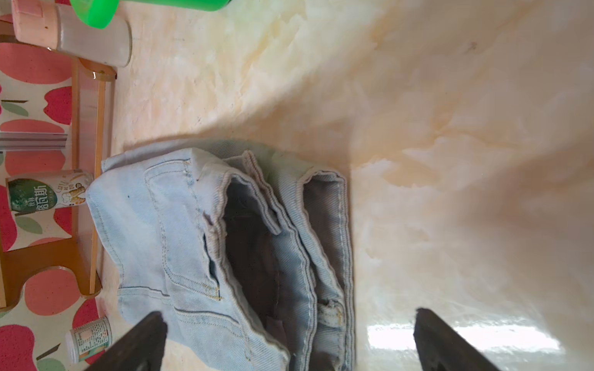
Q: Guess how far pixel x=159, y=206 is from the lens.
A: 0.277 metres
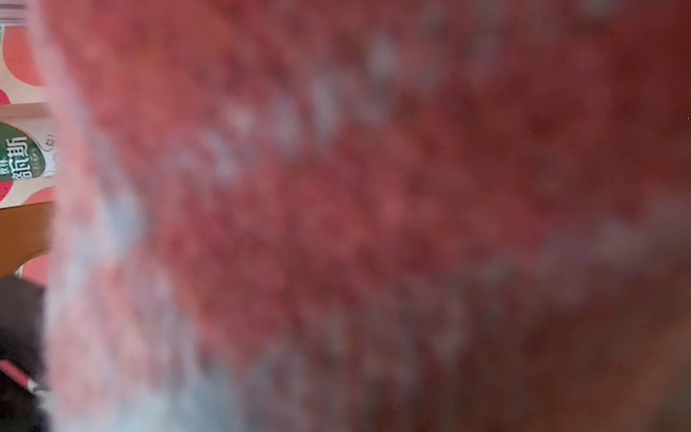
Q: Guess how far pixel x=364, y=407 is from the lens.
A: 0.066 metres
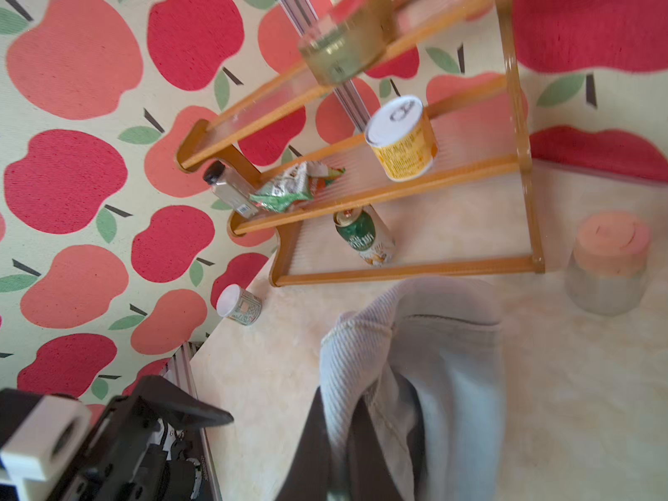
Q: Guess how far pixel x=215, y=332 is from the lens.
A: 0.698 metres
